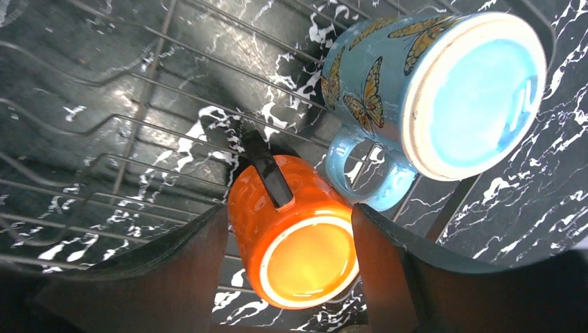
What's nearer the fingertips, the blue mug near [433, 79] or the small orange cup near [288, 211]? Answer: the small orange cup
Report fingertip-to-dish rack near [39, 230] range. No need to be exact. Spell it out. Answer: twenty-two centimetres
